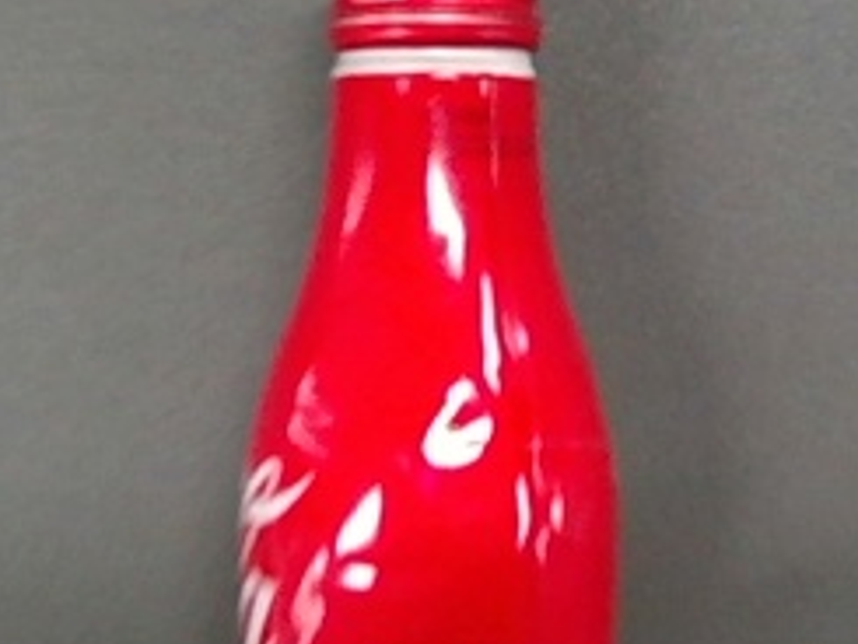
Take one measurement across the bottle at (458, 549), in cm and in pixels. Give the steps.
Real size ≈ 4.7 cm
Endpoints: (239, 549), (614, 549)
Apparent size = 614 − 239 = 375 px
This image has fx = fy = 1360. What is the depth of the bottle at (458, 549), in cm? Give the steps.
Distance = focal length × real size / apparent size = 1360 × 4.7 / 375 = 17.0 cm
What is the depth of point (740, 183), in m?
0.208
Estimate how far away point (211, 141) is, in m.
0.206
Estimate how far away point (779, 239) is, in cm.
20.8
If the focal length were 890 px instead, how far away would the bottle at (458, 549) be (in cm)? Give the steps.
Distance = focal length × real size / apparent size = 890 × 4.7 / 375 = 11.2 cm
